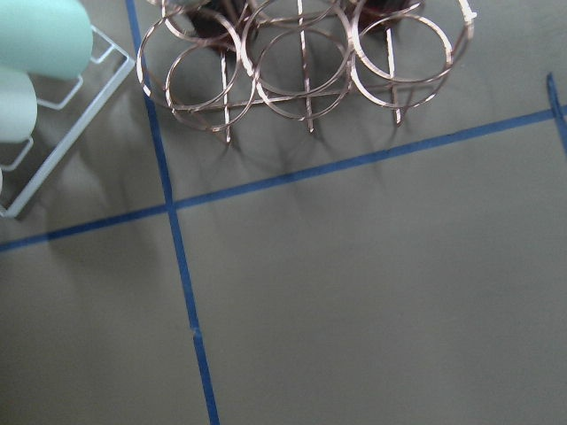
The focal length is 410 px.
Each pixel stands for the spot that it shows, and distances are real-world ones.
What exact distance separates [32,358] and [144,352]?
0.429 feet

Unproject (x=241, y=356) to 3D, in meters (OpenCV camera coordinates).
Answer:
(-0.043, 0.144, 0.420)

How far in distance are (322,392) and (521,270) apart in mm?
225

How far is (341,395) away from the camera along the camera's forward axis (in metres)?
0.41

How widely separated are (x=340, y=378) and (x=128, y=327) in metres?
0.23

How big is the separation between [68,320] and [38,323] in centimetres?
3.6

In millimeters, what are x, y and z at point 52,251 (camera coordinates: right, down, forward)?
(-256, 40, 456)

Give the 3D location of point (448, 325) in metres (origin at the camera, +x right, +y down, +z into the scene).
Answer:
(0.158, 0.106, 0.396)

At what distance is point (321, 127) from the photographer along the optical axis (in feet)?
1.40

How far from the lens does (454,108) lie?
41.1 cm

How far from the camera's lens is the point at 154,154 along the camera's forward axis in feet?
1.47

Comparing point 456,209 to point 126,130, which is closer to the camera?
point 456,209

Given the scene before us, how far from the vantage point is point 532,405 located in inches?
15.02

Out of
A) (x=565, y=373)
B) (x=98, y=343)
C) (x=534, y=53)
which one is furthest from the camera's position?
(x=98, y=343)

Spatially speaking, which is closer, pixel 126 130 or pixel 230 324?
pixel 230 324

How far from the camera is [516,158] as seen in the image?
39.9cm

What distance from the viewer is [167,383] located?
0.43 m

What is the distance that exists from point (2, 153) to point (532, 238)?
56.6 cm

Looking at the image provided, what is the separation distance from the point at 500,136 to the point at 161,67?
0.36 meters

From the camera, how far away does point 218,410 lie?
0.42 m

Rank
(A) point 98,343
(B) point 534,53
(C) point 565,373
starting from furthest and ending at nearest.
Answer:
(A) point 98,343, (B) point 534,53, (C) point 565,373

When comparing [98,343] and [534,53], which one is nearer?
[534,53]

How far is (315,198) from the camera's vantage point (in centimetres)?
42.2
